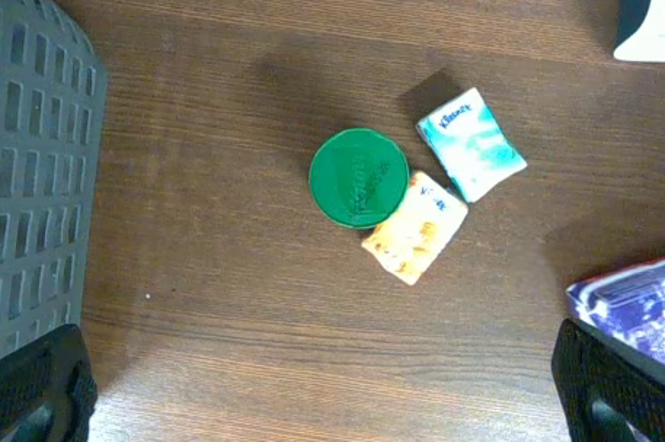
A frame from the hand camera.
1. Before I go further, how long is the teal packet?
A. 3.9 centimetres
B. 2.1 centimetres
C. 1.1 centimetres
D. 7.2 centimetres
D. 7.2 centimetres
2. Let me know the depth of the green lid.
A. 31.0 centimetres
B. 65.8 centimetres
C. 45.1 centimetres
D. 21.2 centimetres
A. 31.0 centimetres
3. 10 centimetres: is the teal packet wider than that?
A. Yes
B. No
B. No
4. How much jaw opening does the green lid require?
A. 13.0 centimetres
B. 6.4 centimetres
B. 6.4 centimetres
